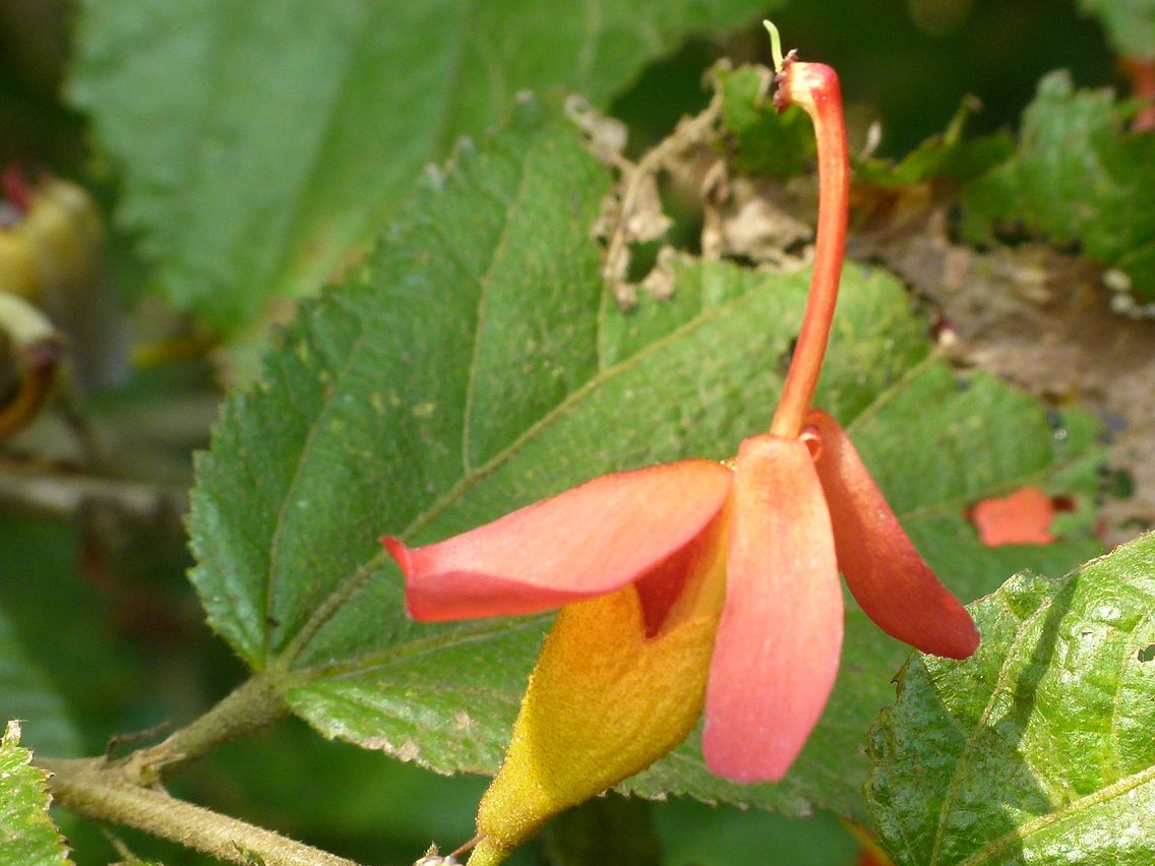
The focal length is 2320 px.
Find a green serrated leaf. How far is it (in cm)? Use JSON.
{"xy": [549, 417], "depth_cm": 21.6}
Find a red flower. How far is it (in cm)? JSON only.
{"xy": [734, 523], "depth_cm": 15.6}
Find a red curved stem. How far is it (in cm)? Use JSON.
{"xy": [828, 239], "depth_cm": 16.4}
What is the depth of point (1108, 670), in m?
0.173
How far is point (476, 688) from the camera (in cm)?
19.7
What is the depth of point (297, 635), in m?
0.203
